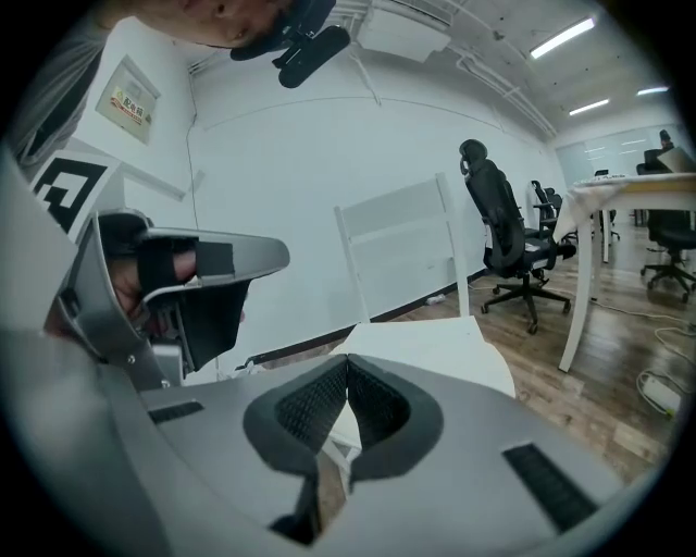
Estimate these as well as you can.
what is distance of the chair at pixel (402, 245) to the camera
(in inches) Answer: 49.9 inches
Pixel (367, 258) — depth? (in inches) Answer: 20.1 inches
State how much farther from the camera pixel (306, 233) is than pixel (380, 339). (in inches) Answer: 25.9 inches
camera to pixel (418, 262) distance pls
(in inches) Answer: 51.9 inches
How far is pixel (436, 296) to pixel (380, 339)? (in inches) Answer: 45.1 inches
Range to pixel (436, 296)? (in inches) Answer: 53.2 inches
